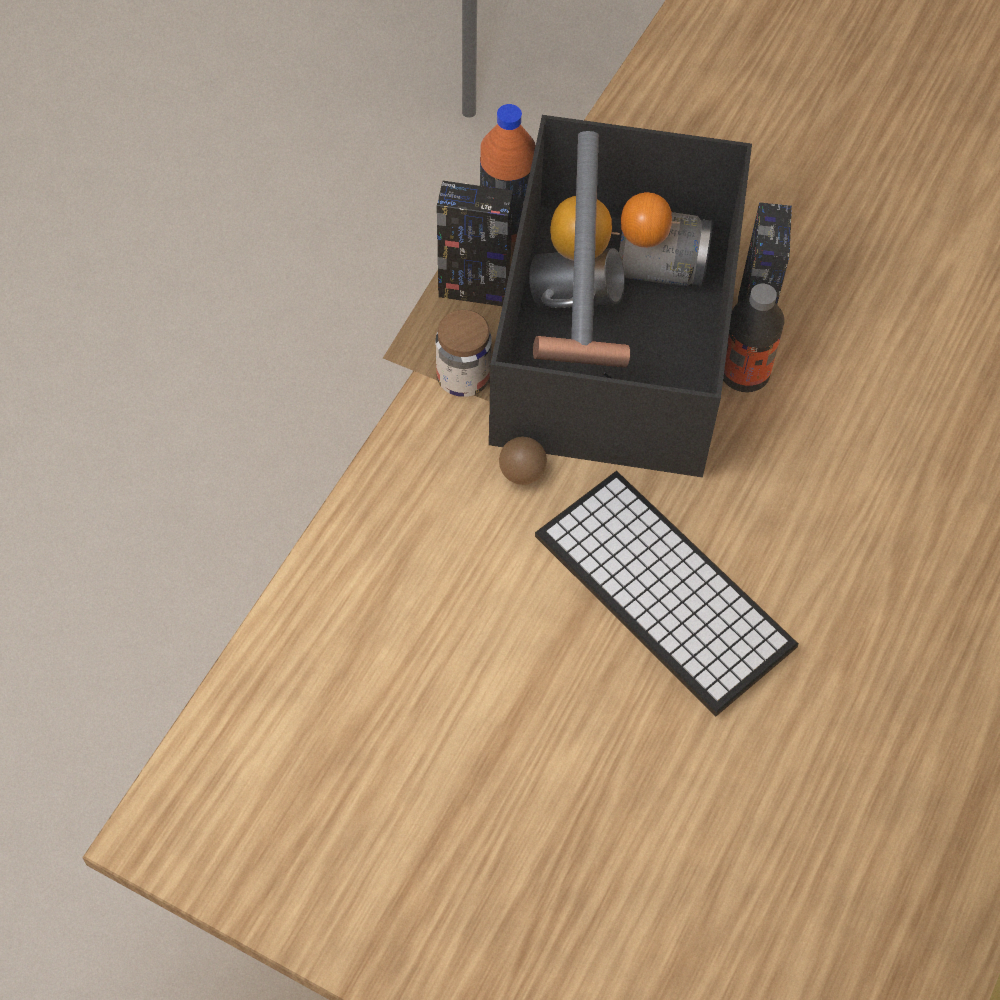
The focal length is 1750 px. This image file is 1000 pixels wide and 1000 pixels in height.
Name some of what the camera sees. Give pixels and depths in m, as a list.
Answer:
- box (474, 242): 2.119 m

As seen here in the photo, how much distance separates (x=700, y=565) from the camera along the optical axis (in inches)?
79.47

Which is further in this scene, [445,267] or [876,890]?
[445,267]

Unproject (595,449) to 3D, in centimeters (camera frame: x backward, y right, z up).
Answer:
(-208.4, 11.3, 6.0)

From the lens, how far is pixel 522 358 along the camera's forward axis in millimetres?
2177

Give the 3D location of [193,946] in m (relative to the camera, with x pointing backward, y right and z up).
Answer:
(-2.578, -0.451, -0.656)

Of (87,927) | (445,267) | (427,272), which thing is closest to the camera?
(445,267)

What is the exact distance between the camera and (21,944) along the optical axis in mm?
2574

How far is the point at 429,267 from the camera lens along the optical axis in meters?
3.221

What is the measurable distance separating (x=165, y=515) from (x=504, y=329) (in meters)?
1.106

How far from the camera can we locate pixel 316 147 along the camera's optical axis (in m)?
3.363

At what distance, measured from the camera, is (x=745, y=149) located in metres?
2.145

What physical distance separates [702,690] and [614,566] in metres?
0.179

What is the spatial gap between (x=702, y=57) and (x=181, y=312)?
1.149 metres

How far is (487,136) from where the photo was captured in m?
2.157

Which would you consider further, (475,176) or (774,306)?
(475,176)

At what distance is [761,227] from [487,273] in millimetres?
343

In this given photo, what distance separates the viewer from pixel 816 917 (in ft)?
5.998
